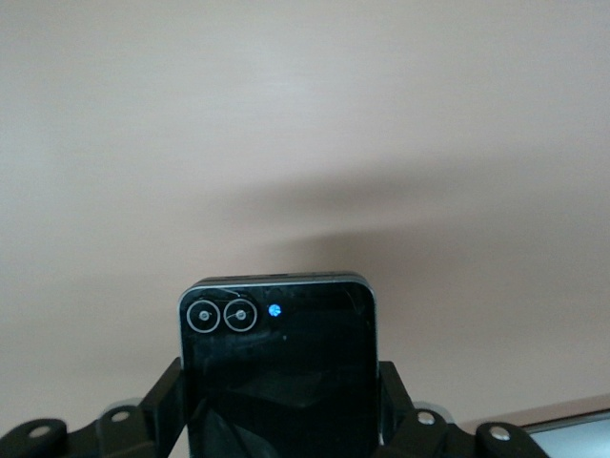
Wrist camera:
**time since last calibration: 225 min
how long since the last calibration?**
It's been 225 min since the last calibration.

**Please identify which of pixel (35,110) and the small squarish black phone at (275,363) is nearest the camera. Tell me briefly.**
The small squarish black phone at (275,363).

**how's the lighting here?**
Soft and fairly dim, with blurry shadows on the pale background.

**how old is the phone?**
Can't tell from a photo.

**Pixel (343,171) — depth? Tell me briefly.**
Roughly 28.7 cm.

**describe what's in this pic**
A glossy black phone with its rear cameras showing sits between two black gripper jaws, against a plain pale grey-beige background.

